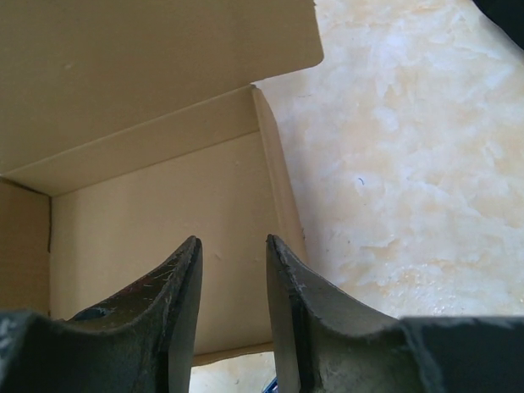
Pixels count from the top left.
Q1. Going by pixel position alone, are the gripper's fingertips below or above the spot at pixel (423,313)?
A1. Above

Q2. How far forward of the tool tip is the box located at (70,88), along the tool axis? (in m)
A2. Around 0.120 m

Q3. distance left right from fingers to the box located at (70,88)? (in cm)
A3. Left 10.6 cm

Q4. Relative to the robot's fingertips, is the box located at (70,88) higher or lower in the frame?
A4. Higher

